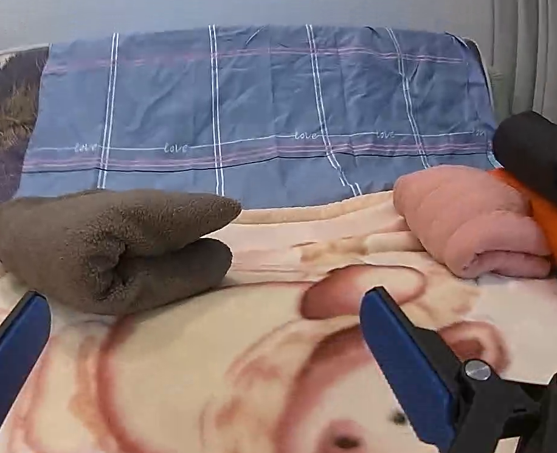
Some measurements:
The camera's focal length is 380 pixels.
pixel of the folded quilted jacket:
(474, 226)
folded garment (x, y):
(115, 249)
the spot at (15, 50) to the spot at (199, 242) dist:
103.6 cm
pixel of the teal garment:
Teal garment not visible
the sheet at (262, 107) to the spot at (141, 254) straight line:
72.0 cm
